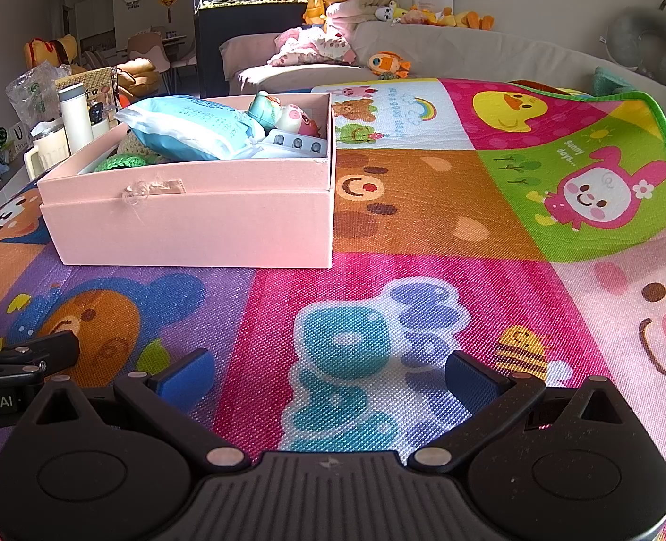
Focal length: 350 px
Which of these is closer to the viewer: point (362, 333) or point (57, 124)?
A) point (57, 124)
B) point (362, 333)
B)
How far back from point (508, 249) is point (460, 48) along the optical axis?
A) 29.0 centimetres
B) 49.7 centimetres
C) 146.5 centimetres
D) 85.3 centimetres
D)
Ranking point (348, 72) and point (286, 435) by distance from the camera, which comes out farther?
A) point (348, 72)
B) point (286, 435)
A)
How far is point (425, 7) from where the picture was taken?
A) 64.0 centimetres
B) 285.4 centimetres
C) 603.0 centimetres
D) 135.1 centimetres
D)
